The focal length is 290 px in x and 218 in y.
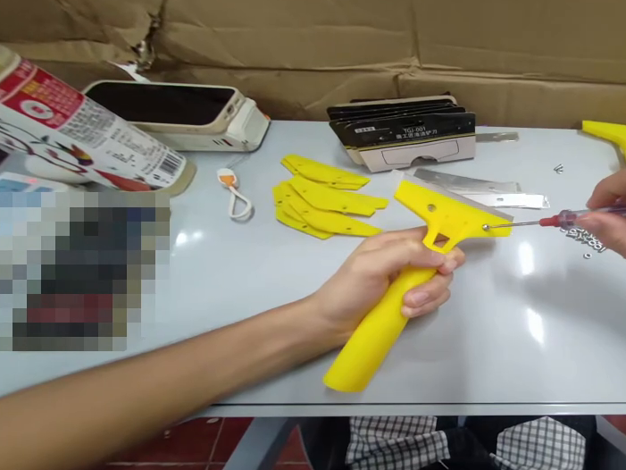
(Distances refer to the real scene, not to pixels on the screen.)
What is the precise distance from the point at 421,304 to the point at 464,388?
4.06 inches

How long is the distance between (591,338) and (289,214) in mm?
318

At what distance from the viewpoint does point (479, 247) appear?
9.16 inches

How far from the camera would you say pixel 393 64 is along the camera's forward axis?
321mm

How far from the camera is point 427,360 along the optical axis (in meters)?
0.205

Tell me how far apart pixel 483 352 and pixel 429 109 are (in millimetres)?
274

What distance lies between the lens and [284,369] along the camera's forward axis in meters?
0.233

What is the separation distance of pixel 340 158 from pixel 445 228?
0.201 m

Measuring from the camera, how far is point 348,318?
0.192m

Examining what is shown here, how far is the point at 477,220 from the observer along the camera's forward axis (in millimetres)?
193

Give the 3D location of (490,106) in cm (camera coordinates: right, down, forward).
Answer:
(18.2, -20.0, 30.3)

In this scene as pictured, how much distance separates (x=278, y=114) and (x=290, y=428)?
0.549m

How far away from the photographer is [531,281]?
0.197 meters

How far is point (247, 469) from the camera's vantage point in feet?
1.323

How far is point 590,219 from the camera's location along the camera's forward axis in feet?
0.328

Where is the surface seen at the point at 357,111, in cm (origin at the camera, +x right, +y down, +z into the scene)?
(3.8, -14.2, 28.4)

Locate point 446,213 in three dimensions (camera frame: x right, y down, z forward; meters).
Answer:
(0.083, -0.023, 0.192)

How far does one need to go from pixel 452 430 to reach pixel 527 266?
411mm
